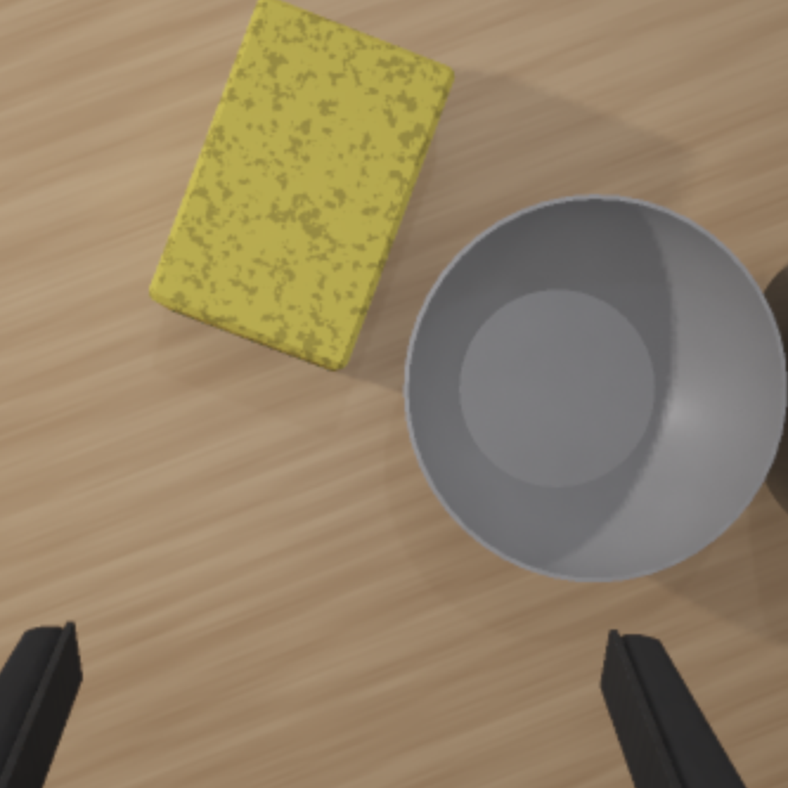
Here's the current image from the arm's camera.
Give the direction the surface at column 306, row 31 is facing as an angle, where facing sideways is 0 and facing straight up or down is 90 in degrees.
Approx. 89 deg.
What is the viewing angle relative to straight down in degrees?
Approx. 6 deg.
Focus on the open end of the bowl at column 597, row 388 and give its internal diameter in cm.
Approx. 10.5 centimeters.
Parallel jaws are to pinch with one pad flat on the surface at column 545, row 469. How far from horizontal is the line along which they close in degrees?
Approx. 90 deg.
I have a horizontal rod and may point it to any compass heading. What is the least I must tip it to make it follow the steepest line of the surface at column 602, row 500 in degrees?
Approx. 49 deg.
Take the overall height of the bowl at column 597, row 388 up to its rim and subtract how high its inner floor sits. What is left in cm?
Approx. 3.8 centimeters.
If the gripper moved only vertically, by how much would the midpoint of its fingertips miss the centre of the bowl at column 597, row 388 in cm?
Approx. 8.4 centimeters.
